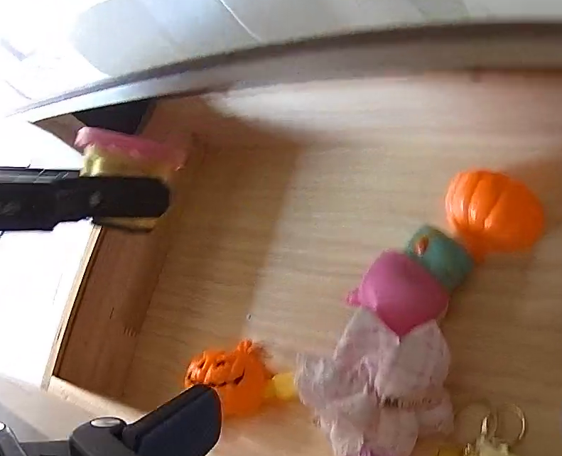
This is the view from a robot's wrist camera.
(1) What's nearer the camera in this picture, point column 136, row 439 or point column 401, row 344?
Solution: point column 136, row 439
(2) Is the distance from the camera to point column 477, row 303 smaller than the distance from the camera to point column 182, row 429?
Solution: no
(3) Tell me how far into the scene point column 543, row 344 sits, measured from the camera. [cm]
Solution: 24.1
